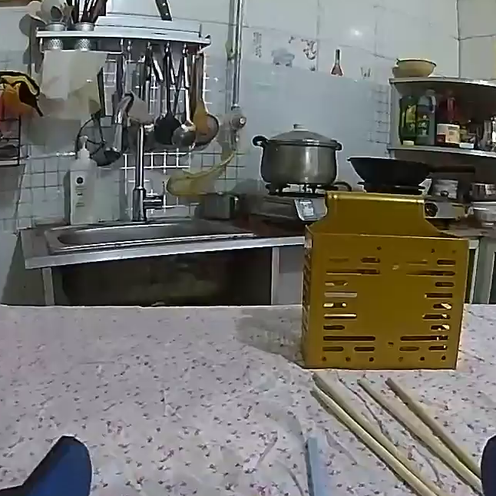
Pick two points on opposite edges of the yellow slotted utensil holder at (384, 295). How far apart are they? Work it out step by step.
True span ≈ 15.7 cm
Opposite edges: (302, 278), (467, 285)
Span in the image = √((467 − 302)² + (285 − 278)²) = 165 px
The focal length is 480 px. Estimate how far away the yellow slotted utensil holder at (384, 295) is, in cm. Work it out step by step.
Distance from the camera = focal length × true span / span in the image = 480 × 15.7 / 165 = 45.7 cm
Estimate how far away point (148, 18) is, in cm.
136.7
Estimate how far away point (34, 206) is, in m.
1.357
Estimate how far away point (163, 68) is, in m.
1.384
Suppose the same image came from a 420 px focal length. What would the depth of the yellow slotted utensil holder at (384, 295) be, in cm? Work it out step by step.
Distance from the camera = focal length × true span / span in the image = 420 × 15.7 / 165 = 40.0 cm
